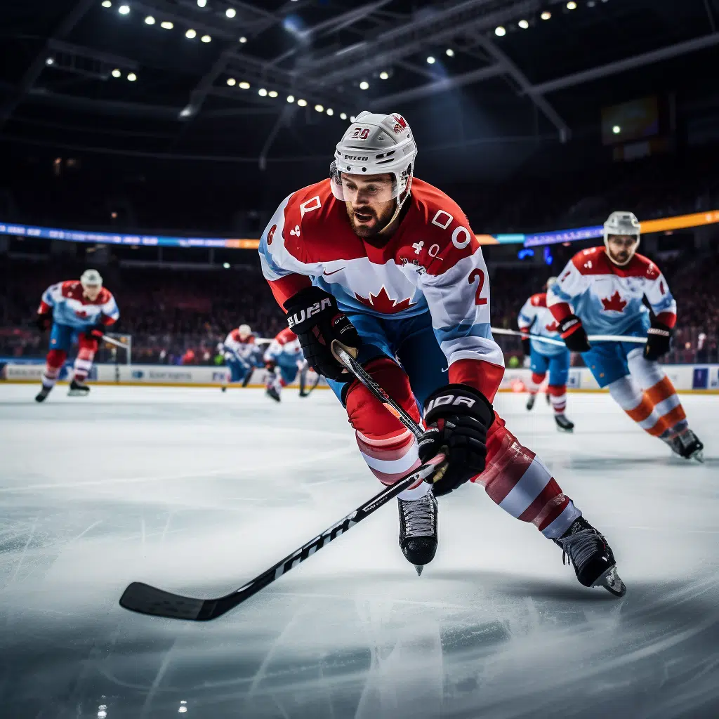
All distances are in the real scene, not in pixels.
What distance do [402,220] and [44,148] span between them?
23429mm

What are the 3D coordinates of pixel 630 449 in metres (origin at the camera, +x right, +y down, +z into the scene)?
(1.82, 0.60, 5.05)

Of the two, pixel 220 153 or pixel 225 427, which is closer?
pixel 225 427

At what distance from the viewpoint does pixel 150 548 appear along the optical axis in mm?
2279

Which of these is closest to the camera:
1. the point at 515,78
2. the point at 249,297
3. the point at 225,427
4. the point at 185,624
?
the point at 185,624

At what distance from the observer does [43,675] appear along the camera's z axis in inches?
50.4

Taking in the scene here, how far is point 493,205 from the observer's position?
23.2 metres

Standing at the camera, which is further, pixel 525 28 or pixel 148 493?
pixel 525 28

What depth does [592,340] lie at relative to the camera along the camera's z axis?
16.4 ft

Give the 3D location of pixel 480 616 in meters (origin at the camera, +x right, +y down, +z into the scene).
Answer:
(0.26, 0.56, 1.63)

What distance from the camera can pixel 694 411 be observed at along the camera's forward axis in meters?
8.43

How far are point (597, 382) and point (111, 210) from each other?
2156 centimetres

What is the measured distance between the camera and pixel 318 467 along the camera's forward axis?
4043mm

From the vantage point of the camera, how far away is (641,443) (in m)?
5.39

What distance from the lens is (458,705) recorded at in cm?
119

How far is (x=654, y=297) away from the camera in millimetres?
4770

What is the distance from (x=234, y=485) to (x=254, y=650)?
2.07 metres

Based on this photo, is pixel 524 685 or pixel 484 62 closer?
pixel 524 685

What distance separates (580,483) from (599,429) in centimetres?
311

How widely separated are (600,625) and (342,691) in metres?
0.64

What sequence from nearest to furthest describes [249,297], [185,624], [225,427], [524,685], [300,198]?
1. [524,685]
2. [185,624]
3. [300,198]
4. [225,427]
5. [249,297]

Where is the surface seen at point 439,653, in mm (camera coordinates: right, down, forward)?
(152, 557, 1418)

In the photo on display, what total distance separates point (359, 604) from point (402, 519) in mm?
522
